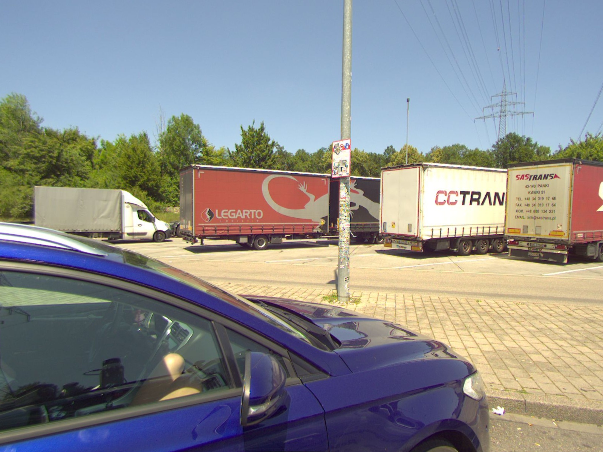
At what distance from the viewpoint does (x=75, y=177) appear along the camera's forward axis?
36.8 m

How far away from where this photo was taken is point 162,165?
45.3 meters

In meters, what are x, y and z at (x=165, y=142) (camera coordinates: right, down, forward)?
(-14.89, -8.82, 40.38)

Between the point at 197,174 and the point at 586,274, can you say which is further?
the point at 197,174

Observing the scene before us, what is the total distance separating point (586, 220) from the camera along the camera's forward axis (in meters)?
15.3

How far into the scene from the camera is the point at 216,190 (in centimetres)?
1776

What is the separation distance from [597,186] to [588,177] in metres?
0.88

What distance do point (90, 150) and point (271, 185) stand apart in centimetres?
3531

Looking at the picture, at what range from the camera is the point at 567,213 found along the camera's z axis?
567 inches

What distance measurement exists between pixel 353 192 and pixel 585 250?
443 inches

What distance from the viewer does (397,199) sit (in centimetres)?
1692

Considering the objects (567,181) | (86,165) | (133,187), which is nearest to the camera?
(567,181)

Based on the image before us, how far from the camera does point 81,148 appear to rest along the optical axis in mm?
43353

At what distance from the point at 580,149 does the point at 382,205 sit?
32.3 metres

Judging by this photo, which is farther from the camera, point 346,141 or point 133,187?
point 133,187

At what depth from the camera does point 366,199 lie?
22.7 m

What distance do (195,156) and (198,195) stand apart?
1059 inches

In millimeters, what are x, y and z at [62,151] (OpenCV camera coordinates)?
(-25666, -7688, 39411)

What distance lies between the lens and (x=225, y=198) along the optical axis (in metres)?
18.1

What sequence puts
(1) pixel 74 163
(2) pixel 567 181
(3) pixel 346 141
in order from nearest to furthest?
(3) pixel 346 141 → (2) pixel 567 181 → (1) pixel 74 163

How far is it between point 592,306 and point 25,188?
34983mm

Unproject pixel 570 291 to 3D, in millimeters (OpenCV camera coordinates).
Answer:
(6057, 1425, 8458)

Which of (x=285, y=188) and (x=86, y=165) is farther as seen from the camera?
(x=86, y=165)
